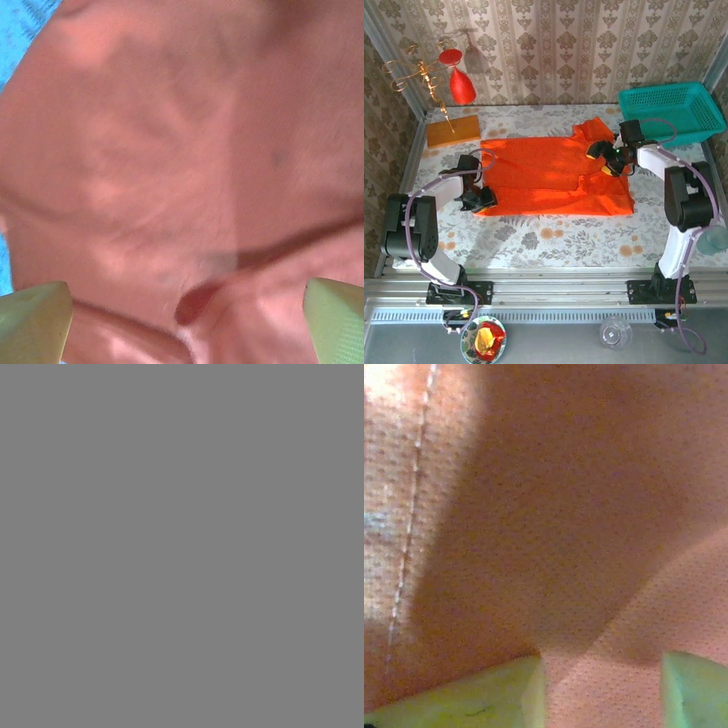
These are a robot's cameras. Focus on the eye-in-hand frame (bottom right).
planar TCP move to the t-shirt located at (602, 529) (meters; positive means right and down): [0.000, -0.031]
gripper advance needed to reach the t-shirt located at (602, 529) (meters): 0.009
